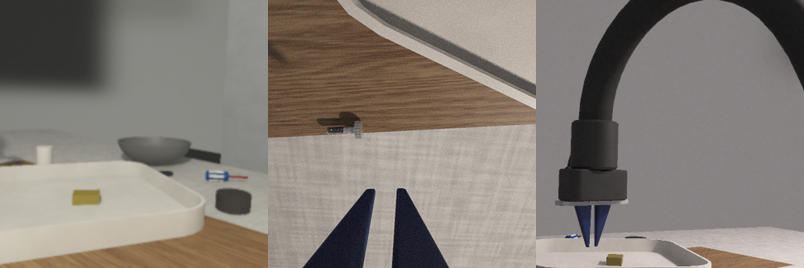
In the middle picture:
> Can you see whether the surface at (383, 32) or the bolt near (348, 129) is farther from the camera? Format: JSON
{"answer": "bolt near (348, 129)"}
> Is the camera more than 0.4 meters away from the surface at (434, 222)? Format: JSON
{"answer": false}
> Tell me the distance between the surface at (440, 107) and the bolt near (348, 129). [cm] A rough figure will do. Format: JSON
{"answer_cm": 6}
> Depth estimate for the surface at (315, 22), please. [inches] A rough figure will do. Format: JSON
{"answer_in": 5}
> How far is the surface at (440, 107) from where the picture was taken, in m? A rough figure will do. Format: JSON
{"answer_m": 0.16}
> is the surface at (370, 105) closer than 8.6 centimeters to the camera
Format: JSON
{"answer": false}
